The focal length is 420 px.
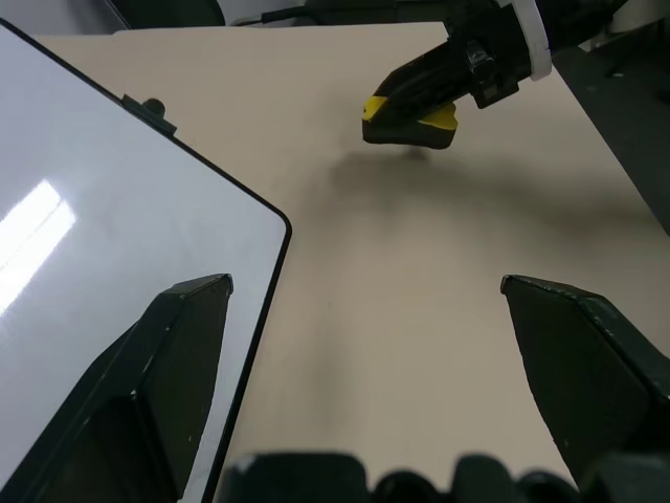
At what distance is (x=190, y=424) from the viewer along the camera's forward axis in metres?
0.07

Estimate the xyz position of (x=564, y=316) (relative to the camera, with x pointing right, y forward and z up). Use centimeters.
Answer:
(4.4, 7.8, -1.2)

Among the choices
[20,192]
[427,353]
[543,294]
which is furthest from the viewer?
[427,353]

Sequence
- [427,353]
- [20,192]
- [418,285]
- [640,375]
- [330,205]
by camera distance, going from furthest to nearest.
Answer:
[330,205] > [418,285] > [427,353] > [20,192] > [640,375]

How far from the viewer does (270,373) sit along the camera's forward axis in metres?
0.21

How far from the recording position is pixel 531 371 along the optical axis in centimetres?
9.0

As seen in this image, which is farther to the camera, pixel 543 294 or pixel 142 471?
pixel 543 294

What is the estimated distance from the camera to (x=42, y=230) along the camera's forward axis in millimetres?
172

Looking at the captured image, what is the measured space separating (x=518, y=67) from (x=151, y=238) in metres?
0.23

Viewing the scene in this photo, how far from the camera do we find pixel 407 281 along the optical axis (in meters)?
0.24

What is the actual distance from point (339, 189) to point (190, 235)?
0.12m

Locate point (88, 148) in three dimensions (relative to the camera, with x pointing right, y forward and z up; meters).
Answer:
(-0.122, 0.203, 0.053)

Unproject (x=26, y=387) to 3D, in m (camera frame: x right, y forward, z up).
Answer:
(-0.109, 0.144, -0.047)

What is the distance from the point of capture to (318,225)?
0.28m

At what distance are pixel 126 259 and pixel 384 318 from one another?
0.13 meters

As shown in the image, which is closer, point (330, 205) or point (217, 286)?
point (217, 286)

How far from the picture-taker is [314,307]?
23.2 cm

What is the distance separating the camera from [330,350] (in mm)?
214

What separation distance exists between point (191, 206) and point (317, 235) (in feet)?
0.27

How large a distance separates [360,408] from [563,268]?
5.90 inches

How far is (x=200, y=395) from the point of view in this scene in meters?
0.08

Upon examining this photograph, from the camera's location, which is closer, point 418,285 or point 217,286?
point 217,286

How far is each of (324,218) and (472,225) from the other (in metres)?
0.10
